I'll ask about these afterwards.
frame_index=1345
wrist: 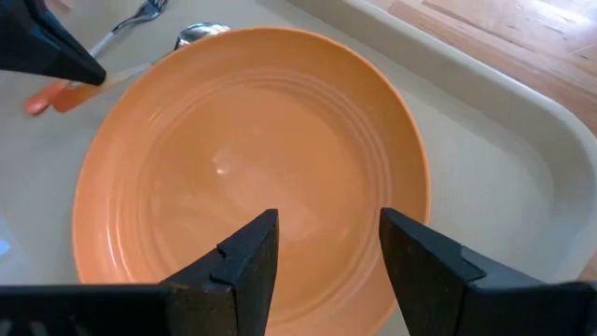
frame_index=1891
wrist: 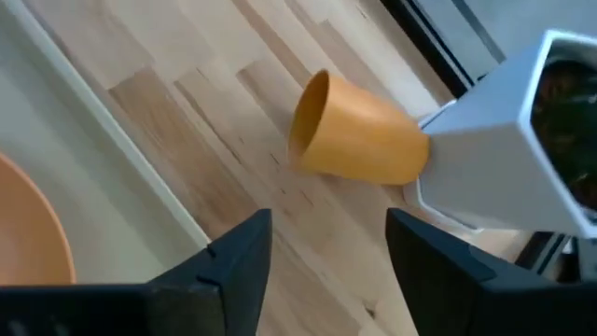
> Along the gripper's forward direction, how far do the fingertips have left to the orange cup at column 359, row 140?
Approximately 11.6 cm.
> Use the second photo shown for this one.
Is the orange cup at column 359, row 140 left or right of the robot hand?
Right.
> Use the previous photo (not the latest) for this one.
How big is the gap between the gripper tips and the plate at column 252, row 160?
Approximately 14.4 cm.
